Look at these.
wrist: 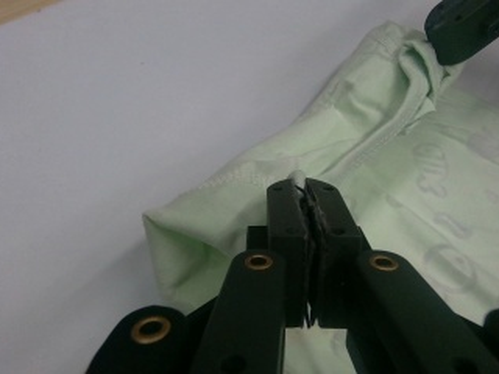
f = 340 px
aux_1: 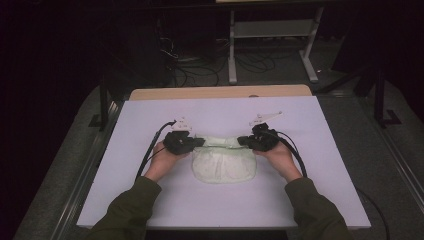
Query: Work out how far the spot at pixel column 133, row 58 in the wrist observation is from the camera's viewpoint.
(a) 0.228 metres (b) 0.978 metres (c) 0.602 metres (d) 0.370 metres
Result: (a) 0.228 metres
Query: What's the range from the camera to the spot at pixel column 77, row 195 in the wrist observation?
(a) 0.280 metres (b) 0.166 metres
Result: (b) 0.166 metres
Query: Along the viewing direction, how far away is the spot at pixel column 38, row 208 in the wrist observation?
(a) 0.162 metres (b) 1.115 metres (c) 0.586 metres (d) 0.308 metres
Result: (a) 0.162 metres
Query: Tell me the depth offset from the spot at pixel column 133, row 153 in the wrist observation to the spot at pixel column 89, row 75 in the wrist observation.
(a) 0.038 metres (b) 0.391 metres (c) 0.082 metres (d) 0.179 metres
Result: (a) 0.038 metres
